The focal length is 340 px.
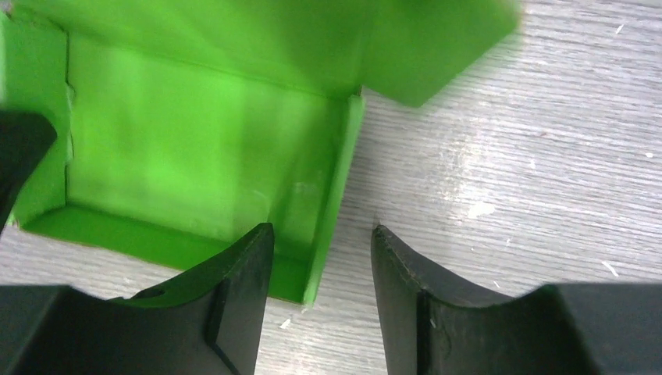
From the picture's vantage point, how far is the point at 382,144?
140 mm

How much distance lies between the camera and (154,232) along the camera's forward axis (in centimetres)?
15.2

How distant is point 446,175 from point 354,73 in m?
0.06

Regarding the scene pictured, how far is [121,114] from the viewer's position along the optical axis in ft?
0.47

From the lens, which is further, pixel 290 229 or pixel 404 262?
pixel 290 229

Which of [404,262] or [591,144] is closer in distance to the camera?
[404,262]

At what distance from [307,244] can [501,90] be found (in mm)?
102

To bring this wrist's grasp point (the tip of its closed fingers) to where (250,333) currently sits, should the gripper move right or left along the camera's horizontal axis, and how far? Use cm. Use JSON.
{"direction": "left", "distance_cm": 2.2}

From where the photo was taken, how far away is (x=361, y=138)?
0.14 metres

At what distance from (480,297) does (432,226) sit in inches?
3.16

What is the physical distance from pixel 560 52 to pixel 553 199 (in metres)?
0.06

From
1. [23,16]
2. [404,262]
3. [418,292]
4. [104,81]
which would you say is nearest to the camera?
[418,292]

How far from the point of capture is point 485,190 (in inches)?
5.61

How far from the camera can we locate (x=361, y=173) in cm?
14.4

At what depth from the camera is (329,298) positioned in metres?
0.16

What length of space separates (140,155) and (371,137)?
100mm

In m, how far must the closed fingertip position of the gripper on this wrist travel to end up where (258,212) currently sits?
0.03

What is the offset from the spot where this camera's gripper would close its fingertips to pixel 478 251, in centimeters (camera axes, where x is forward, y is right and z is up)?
(0.1, 7.1, -0.9)

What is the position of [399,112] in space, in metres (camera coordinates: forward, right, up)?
(0.137, 0.029, 0.032)

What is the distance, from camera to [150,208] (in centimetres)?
15.3

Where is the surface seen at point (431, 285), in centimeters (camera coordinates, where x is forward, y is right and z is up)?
(8.1, 2.5, -2.2)

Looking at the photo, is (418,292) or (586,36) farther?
(586,36)

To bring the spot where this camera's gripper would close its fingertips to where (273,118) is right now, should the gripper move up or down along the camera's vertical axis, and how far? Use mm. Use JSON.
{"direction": "up", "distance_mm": 48}

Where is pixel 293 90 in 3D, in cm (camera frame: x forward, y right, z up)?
(13.5, -1.3, 4.0)

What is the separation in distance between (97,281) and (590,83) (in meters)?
0.24

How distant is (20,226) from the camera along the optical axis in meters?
0.14

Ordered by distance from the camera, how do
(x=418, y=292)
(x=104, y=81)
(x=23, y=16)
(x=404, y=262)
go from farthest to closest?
(x=104, y=81) > (x=23, y=16) > (x=404, y=262) > (x=418, y=292)
